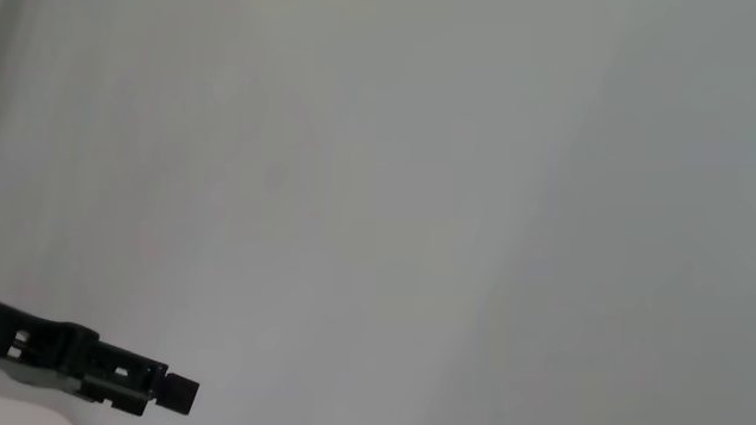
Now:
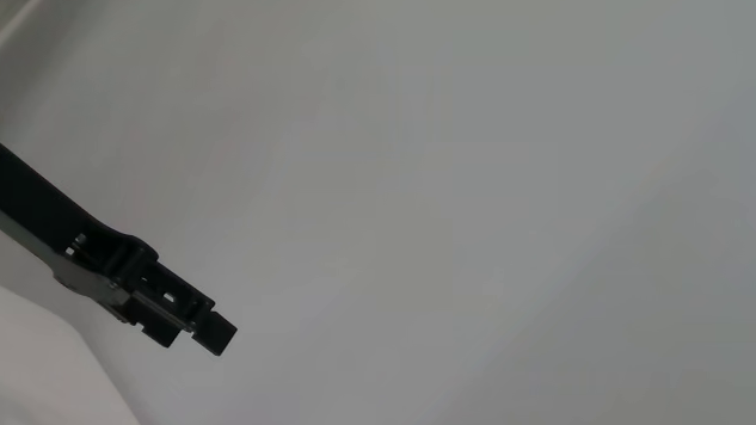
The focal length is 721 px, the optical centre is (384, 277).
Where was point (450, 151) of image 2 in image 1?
[375, 152]
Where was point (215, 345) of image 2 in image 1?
[180, 405]
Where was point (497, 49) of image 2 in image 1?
[395, 43]
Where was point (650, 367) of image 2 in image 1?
[608, 316]
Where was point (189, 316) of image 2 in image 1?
[145, 386]
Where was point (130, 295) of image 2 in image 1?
[82, 380]
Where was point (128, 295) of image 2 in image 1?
[79, 381]
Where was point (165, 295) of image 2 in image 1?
[117, 370]
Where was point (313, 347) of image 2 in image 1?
[291, 376]
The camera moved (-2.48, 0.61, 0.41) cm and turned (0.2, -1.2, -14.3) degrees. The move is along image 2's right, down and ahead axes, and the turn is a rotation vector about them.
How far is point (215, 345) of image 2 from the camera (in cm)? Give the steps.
In image 1: (180, 405)
Lens distortion: small
Corrected for the turn = (180, 405) rotated by (-0.2, 1.2, 14.3) degrees = (171, 355)
Shift in x = 171 - 215 = -44 px
Pixels from centre = 171 - 384 = -213 px
Depth = (focal length × move right - pixels from centre × move ahead) / shift = (721 × (-2.48) - (-213) × 0.41) / (-44) = (-1788.08 - (-87.33)) / (-44) = -1700.75 / (-44) = 38.7 cm
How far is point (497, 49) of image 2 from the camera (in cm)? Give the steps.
In image 1: (395, 43)
Lens distortion: small
Corrected for the turn = (395, 43) rotated by (-0.2, 1.2, 14.3) degrees = (467, 57)
Shift in x = 467 - 497 = -30 px
Pixels from centre = 467 - 384 = 83 px
Depth = (focal length × move right - pixels from centre × move ahead) / shift = (721 × (-2.48) - 83 × 0.41) / (-30) = (-1788.08 - 34.03) / (-30) = -1822.11 / (-30) = 60.7 cm
